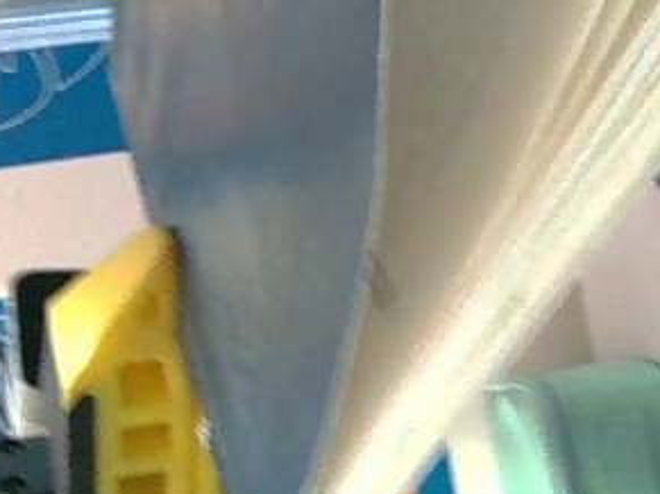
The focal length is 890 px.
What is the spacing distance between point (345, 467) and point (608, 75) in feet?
0.200

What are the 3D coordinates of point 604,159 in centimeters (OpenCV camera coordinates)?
(2.9, -0.9, 9.3)

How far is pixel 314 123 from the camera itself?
122mm

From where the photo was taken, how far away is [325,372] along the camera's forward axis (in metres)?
0.118

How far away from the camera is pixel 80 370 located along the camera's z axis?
18.7 centimetres

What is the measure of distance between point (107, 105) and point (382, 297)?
718 mm

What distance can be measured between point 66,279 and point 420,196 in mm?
198

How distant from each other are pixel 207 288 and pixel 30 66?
67.8 cm

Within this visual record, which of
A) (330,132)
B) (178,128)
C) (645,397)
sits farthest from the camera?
(645,397)

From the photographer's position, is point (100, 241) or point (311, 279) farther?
point (100, 241)

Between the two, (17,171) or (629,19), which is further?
(17,171)

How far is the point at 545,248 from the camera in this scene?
0.099 metres

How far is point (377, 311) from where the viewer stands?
10.8 centimetres

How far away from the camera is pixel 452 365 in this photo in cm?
10.7

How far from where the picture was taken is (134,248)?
7.88 inches

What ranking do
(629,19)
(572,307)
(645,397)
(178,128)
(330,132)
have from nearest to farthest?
1. (629,19)
2. (330,132)
3. (178,128)
4. (645,397)
5. (572,307)

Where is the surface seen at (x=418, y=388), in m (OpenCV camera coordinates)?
(0.011, 0.017, 0.109)

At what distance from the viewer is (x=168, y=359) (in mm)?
194

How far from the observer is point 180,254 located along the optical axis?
19.5 centimetres

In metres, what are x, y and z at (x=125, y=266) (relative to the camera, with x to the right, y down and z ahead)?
(-0.042, 0.004, 0.197)

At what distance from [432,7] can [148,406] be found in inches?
4.82

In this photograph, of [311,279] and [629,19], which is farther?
[311,279]
